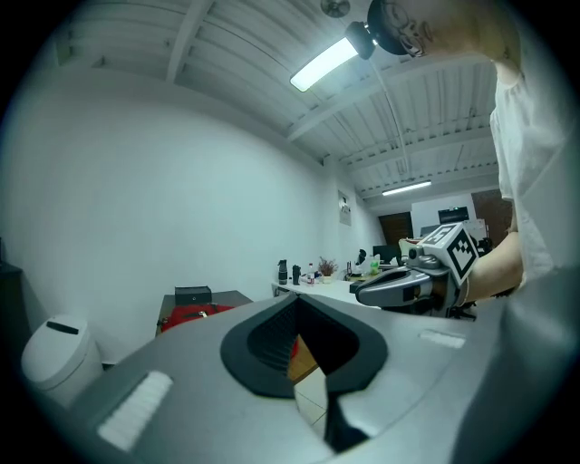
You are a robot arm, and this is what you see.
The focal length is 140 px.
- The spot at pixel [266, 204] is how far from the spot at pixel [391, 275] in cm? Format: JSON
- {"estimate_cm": 135}
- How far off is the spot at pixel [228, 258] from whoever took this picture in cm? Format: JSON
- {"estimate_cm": 109}
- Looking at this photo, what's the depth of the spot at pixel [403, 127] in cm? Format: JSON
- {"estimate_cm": 139}
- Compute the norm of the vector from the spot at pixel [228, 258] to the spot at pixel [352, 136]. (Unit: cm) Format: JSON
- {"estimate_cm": 238}
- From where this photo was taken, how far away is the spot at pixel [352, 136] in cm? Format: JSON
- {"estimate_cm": 179}
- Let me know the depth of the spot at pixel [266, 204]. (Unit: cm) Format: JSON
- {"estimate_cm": 141}
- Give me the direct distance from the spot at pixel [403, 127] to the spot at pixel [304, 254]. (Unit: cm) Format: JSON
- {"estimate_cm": 240}
